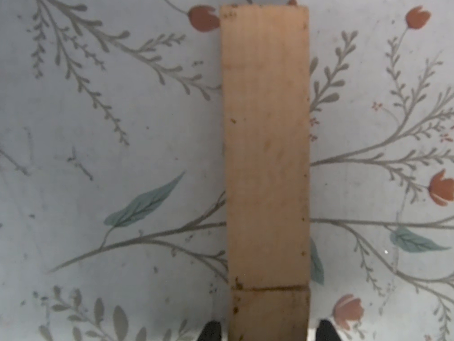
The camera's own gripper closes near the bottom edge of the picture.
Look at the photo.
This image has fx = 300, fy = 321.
you're the gripper. is the tan plank at column 279, row 145 less than 3cm from your fingertips? True or false?
=> false
